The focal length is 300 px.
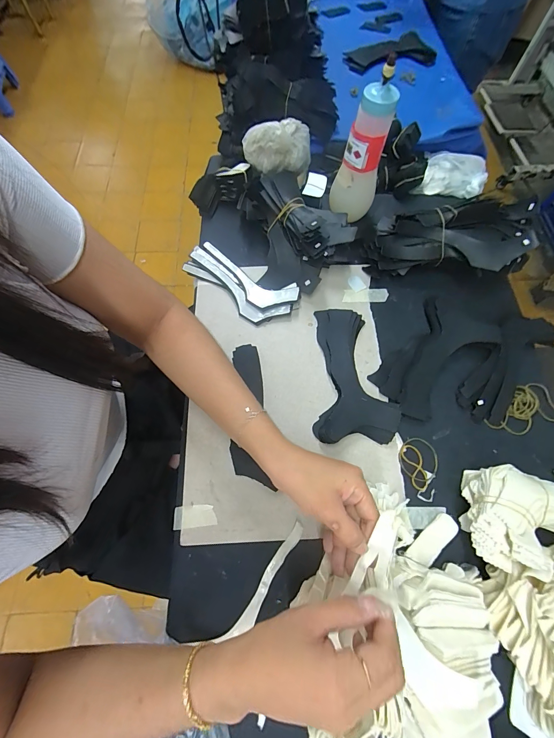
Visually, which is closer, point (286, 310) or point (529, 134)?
point (286, 310)

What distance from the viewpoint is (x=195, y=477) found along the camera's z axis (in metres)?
0.37

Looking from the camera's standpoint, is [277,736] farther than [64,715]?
Yes

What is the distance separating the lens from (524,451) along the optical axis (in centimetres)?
38.9

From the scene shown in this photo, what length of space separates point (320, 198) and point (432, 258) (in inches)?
7.79

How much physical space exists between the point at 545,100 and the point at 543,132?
0.895 ft

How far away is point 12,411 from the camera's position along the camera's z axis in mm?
200

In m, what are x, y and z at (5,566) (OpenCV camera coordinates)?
(-0.186, 0.135, 0.206)

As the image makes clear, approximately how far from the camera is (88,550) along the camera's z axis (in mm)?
417

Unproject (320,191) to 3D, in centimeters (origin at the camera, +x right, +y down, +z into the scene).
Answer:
(6.9, -28.0, 47.5)

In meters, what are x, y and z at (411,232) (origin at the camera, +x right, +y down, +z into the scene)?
(0.198, -0.201, 0.442)

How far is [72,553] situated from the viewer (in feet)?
1.34

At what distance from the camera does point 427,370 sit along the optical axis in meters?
0.41

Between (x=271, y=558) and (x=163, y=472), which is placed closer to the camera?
(x=271, y=558)

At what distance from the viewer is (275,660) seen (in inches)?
8.43

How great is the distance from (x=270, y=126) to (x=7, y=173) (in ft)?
1.43

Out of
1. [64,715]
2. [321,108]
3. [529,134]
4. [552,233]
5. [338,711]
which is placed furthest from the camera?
[529,134]

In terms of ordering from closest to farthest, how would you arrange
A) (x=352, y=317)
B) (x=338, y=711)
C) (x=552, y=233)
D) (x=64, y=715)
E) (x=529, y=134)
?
(x=338, y=711), (x=64, y=715), (x=352, y=317), (x=552, y=233), (x=529, y=134)

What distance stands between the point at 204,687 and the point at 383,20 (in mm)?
1203

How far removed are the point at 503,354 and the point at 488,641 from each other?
1.088 feet

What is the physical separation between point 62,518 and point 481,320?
535 millimetres

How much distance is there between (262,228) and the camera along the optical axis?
47.8 cm

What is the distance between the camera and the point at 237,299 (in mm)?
458
